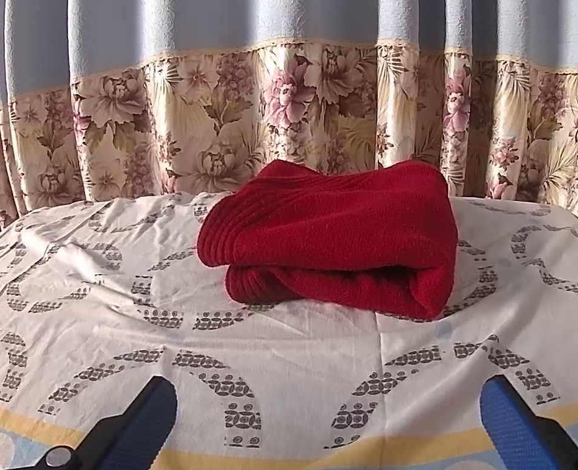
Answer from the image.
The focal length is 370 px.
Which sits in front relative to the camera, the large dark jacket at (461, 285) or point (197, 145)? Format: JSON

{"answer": null}

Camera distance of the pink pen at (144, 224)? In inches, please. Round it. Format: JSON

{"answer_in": null}

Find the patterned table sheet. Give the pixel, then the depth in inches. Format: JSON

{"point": [325, 373], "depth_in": 9}

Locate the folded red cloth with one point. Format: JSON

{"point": [331, 240]}

